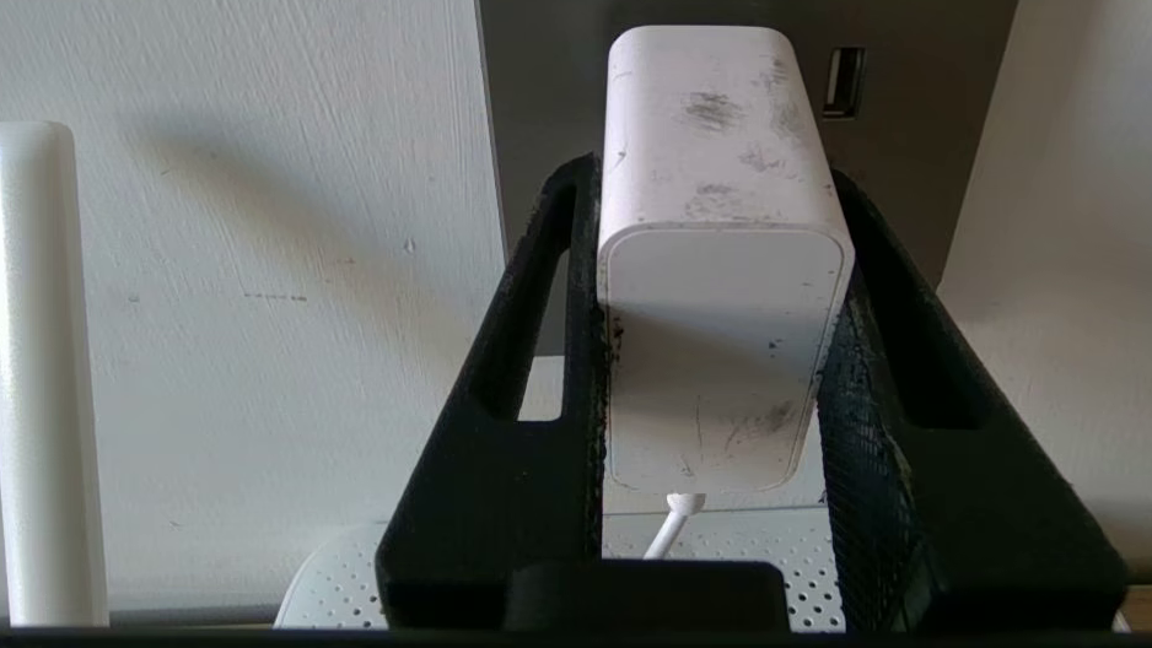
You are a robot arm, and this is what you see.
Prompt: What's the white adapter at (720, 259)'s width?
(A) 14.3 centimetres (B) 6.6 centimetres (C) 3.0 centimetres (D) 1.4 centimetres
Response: (C)

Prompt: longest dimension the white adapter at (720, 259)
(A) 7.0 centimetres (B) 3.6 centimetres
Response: (A)

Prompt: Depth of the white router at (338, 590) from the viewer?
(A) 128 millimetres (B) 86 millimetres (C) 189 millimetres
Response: (C)

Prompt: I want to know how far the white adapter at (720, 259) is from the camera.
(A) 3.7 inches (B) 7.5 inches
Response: (A)

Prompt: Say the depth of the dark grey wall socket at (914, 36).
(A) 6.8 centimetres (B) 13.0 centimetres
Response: (B)

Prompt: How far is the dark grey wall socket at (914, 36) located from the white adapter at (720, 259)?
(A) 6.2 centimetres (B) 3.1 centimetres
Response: (A)

